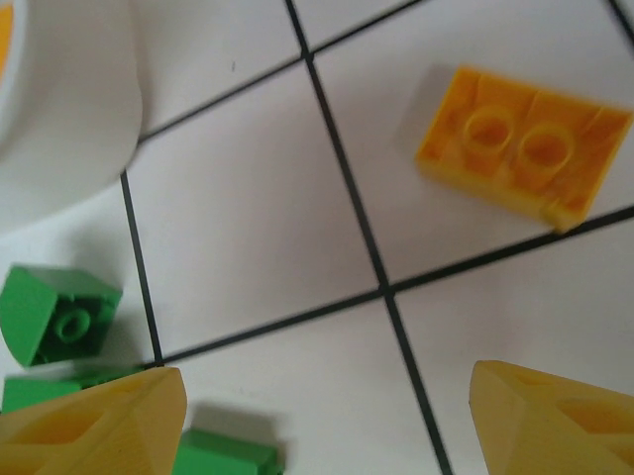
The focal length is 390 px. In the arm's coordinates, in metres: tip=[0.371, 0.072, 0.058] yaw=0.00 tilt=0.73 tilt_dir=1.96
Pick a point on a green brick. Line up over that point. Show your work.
Green brick: at (55, 311)
Going straight down, the gripper lands at: (367, 364)
Offset right in the picture ≈ -0.115 m
Offset up in the picture ≈ 0.020 m
Picture right, in the arm's axes = (cos(yaw), sin(yaw)) = (cos(0.00), sin(0.00)) = (1.000, 0.000)
Picture up, in the arm's axes = (-sin(yaw), cos(yaw)) = (0.000, 1.000)
Move = offset right * picture right + offset up * picture up = -0.115 * (1.000, 0.000) + 0.020 * (0.000, 1.000) = (-0.115, 0.020) m
Target = tip + move = (0.371, 0.072) + (-0.115, 0.020) = (0.256, 0.092) m
Length of the move = sqrt((-0.115)^2 + 0.020^2) = 0.117 m
Lined up already (within 0.02 m)? 0.117 >= 0.02, so no
